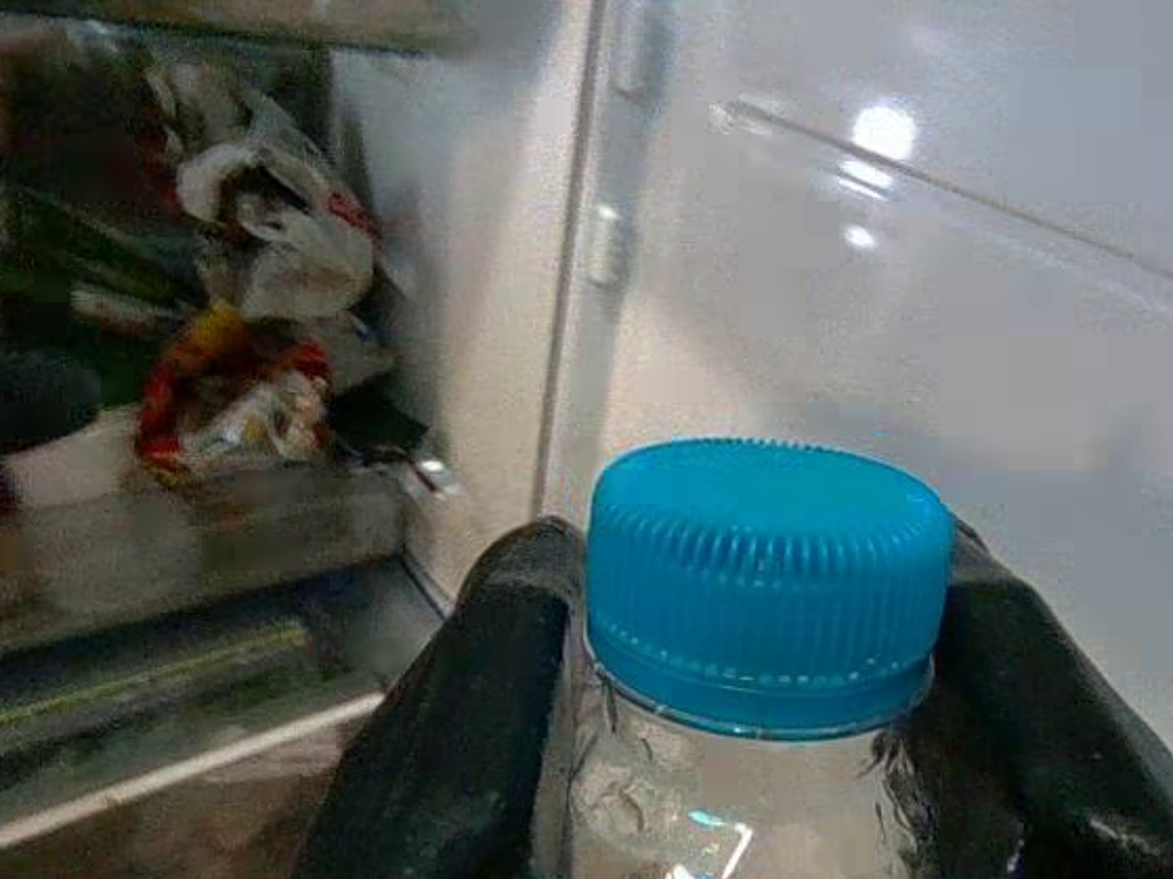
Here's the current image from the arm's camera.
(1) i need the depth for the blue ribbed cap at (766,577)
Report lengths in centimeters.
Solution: 6.1
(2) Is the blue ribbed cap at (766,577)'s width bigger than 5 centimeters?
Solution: no
